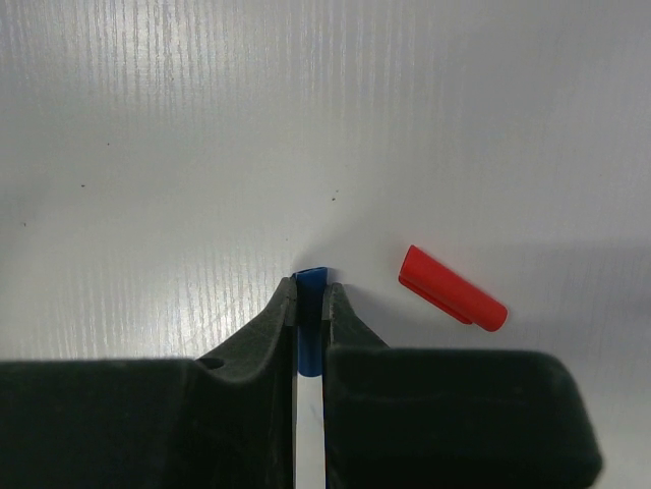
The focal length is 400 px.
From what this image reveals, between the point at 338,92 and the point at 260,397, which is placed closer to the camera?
the point at 260,397

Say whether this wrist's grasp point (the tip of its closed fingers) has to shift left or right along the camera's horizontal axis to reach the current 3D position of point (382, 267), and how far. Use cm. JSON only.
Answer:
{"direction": "right", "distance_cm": 2.2}

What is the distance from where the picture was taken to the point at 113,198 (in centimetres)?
15.3

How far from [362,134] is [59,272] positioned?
134mm

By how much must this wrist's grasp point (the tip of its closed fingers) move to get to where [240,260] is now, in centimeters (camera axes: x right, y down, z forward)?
(-3.2, -1.0, 0.4)

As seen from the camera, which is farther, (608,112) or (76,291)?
(76,291)

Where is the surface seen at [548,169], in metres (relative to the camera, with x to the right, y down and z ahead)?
(0.074, -0.025, 0.136)

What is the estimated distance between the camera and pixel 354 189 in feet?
0.472

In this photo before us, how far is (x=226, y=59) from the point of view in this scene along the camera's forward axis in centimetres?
13.9

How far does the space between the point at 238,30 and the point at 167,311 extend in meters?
0.109

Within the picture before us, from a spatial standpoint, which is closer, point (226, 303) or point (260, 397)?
point (260, 397)

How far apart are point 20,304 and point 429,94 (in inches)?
7.25

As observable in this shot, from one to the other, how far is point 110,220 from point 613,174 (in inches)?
7.24

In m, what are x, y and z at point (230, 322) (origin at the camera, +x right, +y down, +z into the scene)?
(-0.041, 0.032, 0.159)

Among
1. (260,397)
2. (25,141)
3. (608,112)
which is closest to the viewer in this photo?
(260,397)

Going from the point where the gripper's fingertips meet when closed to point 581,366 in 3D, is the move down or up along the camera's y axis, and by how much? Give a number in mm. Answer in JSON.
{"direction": "down", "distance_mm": 30}

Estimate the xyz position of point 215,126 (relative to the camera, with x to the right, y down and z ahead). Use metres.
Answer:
(-0.043, -0.041, 0.144)

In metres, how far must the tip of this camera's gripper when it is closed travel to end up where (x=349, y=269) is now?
0.011

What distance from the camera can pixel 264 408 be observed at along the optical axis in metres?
0.070

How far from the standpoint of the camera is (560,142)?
133mm

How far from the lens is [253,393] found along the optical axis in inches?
2.41

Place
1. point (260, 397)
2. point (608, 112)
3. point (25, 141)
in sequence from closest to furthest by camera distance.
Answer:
point (260, 397) → point (608, 112) → point (25, 141)

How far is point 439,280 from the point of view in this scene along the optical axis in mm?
140

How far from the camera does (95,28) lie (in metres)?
0.141

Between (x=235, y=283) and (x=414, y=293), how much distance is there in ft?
0.225

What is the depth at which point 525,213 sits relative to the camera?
0.458ft

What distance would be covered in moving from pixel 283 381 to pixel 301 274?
58 millimetres
